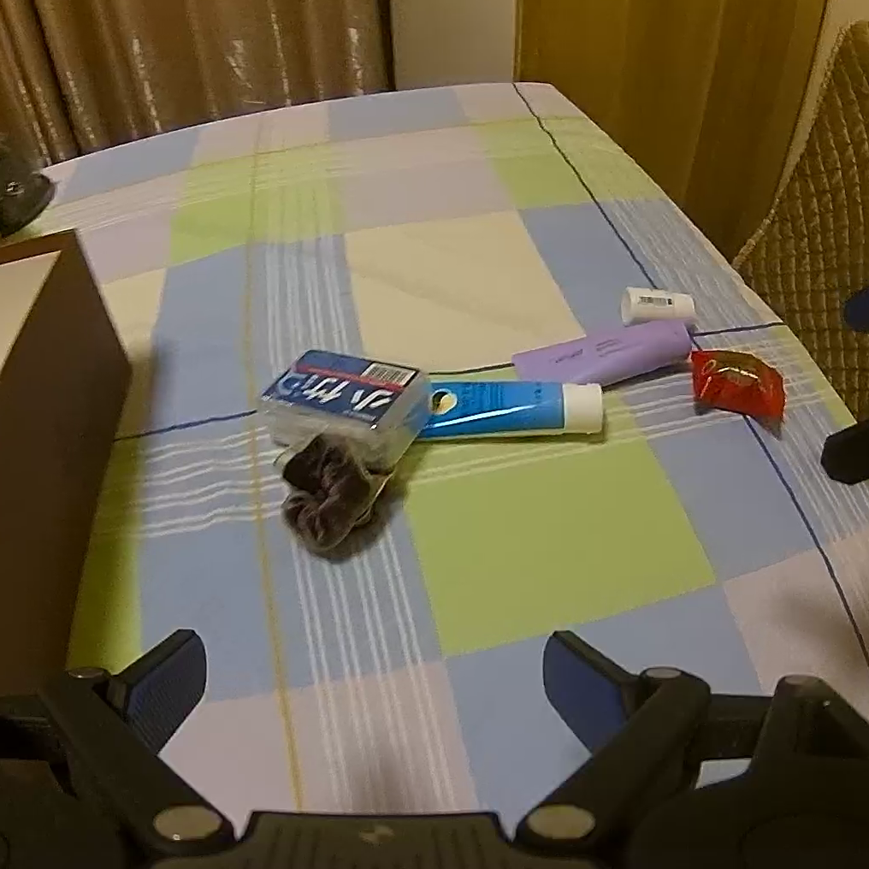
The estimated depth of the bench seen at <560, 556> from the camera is 31 cm.
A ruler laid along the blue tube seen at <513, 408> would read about 10 cm.
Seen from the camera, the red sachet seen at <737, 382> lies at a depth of 34 cm.
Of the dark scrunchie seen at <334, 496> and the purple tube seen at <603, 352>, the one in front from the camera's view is the dark scrunchie.
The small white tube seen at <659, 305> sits 38 cm from the camera.
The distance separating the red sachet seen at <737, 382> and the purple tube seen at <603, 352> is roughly 9 cm.
